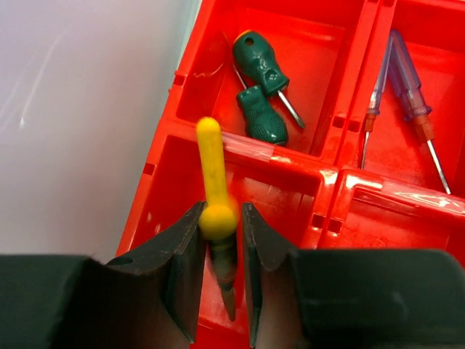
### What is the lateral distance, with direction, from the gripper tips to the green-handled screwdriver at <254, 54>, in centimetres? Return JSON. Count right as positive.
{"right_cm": 2.3}

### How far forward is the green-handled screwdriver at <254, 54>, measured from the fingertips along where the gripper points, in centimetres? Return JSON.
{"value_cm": 15.0}

